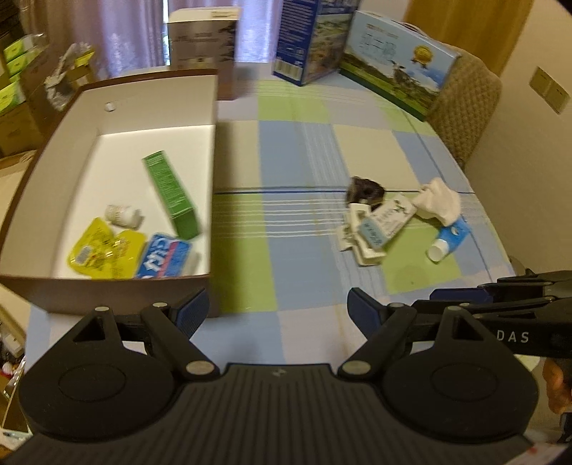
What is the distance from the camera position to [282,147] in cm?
43.5

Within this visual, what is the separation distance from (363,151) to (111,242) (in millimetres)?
434

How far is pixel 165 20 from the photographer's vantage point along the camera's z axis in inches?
39.35

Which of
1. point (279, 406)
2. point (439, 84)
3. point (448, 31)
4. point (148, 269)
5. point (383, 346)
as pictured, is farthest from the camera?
point (448, 31)

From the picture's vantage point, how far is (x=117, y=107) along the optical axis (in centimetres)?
36.5

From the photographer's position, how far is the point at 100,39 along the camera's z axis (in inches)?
38.49

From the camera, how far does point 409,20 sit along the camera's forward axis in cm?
51.1

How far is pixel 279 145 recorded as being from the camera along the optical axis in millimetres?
437

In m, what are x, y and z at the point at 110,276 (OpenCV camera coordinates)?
(-0.199, 0.059, 0.266)

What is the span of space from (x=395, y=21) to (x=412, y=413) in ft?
2.467

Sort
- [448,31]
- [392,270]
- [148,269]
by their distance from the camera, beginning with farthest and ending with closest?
1. [448,31]
2. [392,270]
3. [148,269]

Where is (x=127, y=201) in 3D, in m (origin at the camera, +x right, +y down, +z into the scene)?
(-0.215, -0.035, 0.336)

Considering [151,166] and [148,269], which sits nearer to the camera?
[148,269]

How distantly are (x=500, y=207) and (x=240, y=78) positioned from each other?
995mm

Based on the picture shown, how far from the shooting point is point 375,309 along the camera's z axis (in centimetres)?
10.4

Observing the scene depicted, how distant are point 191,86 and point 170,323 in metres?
0.396

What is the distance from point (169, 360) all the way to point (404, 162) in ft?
1.670

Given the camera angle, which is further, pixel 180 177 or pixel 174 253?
pixel 180 177

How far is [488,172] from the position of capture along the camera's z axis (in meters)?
0.797

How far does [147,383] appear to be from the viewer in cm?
5.0

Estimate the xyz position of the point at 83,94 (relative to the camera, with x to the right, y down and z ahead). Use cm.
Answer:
(-32.5, -21.9, 31.3)

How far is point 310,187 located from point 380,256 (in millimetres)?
149

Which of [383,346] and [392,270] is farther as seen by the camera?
[392,270]
